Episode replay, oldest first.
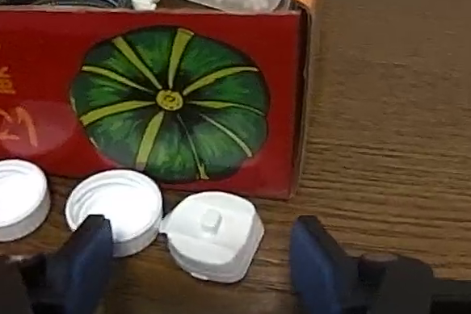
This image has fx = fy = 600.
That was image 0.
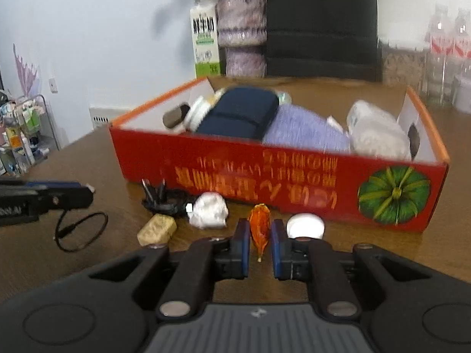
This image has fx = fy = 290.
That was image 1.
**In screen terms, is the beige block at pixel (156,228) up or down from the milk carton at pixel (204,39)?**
Down.

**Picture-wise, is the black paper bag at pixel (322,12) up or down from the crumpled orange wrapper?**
Up.

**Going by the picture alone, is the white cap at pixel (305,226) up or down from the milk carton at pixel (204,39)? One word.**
Down.

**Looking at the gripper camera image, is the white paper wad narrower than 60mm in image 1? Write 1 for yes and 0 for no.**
1

